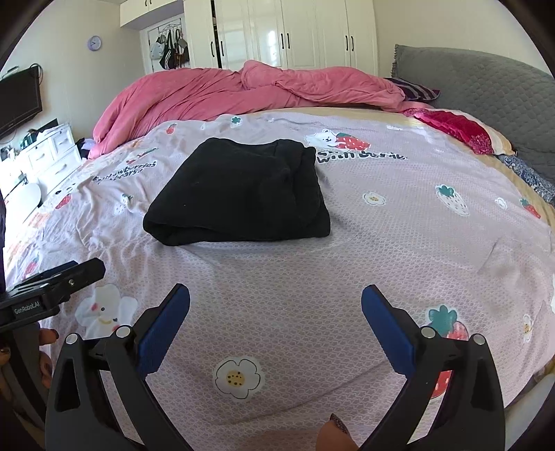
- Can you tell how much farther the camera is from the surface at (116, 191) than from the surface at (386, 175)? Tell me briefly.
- My estimate is 6.3 cm.
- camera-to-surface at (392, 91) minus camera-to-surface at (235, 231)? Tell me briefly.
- My estimate is 71.3 cm.
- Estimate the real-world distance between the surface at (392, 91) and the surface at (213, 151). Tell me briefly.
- I'd say 119.1 cm.
